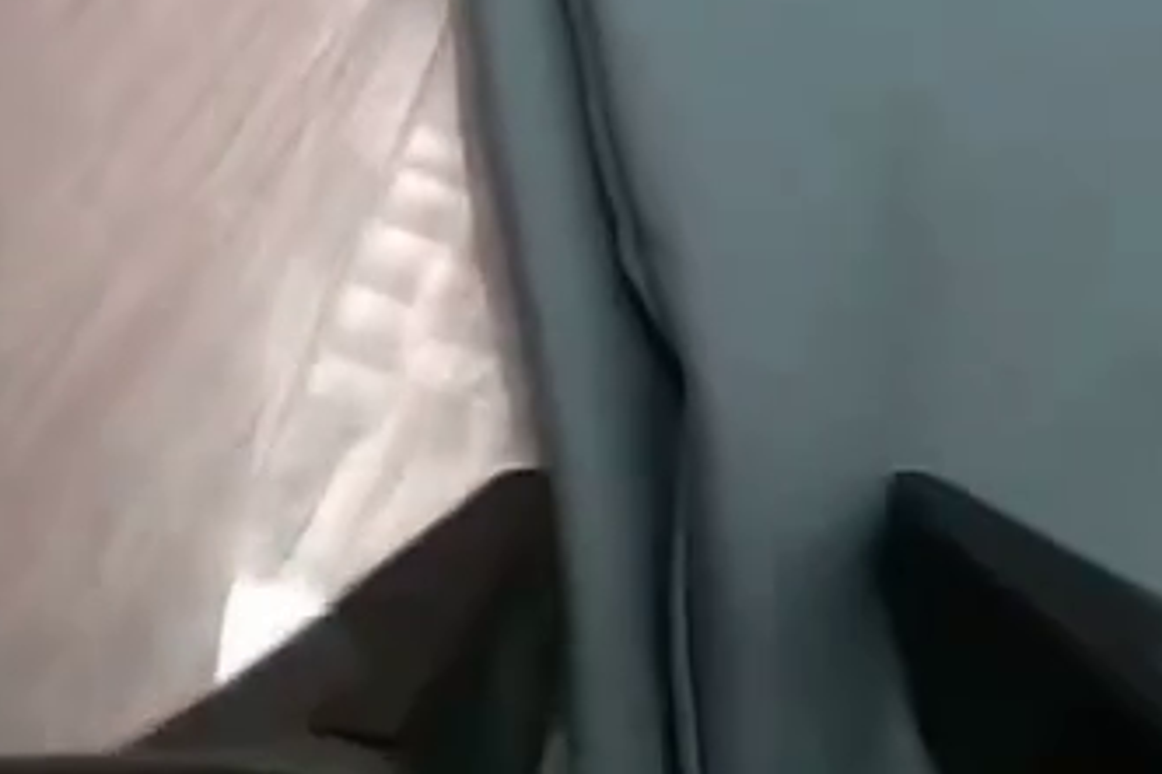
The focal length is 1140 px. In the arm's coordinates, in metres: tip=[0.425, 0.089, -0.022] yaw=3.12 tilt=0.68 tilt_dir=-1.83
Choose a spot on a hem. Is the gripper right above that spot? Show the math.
Hem: at (652, 558)
Going straight down, the gripper lands at: (719, 531)
Offset right in the image ≈ -0.009 m
Offset up in the image ≈ -0.003 m
Image right, in the arm's axes = (cos(yaw), sin(yaw)) = (cos(3.12), sin(3.12)) = (-1.000, 0.022)
Image up, in the arm's axes = (-sin(yaw), cos(yaw)) = (-0.022, -1.000)
Move = offset right × image right + offset up × image up = -0.009 × (-1.000, 0.022) + (-0.003) × (-0.022, -1.000) = (0.009, 0.003) m
Target = tip + move = (0.425, 0.089) + (0.009, 0.003) = (0.434, 0.092) m
Length of the move = √(0.009² + 0.003²) = 0.009 m
Lined up (within 0.02 m)? 0.009 < 0.02, so yes
